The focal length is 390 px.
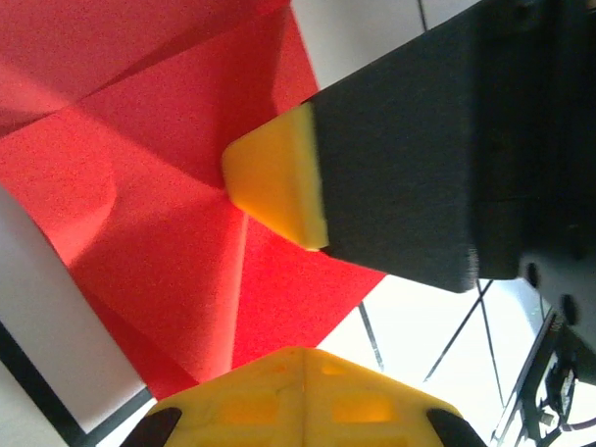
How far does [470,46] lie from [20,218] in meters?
0.097

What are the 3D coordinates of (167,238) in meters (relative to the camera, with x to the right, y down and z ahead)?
(-0.035, 0.004, 0.103)

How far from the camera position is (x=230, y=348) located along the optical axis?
11.8cm

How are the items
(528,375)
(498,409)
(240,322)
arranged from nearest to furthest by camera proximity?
1. (240,322)
2. (498,409)
3. (528,375)

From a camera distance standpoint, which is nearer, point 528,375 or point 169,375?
point 169,375

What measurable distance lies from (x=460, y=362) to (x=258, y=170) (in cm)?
19.2

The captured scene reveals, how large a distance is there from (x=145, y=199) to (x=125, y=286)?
22 millimetres

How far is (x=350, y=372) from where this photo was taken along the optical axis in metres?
0.077

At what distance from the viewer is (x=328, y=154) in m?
0.083

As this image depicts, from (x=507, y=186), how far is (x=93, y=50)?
0.098 metres

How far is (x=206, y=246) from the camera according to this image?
0.364ft

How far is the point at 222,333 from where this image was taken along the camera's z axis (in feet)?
0.380

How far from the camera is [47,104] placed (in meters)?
0.083

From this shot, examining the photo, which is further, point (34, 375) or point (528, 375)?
point (528, 375)

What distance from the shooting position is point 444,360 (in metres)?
0.214

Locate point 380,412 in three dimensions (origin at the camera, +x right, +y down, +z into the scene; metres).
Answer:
(0.016, 0.036, 0.072)

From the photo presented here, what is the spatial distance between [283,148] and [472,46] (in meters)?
0.042

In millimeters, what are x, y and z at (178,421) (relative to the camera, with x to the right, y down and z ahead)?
(-19, 31, 61)

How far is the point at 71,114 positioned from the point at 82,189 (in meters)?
0.017

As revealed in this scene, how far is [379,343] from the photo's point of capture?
0.560 feet

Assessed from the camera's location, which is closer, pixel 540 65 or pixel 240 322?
pixel 540 65

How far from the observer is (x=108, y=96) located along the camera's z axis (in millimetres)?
92

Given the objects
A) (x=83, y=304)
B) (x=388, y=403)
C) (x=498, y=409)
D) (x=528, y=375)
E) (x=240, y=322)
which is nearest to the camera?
(x=388, y=403)
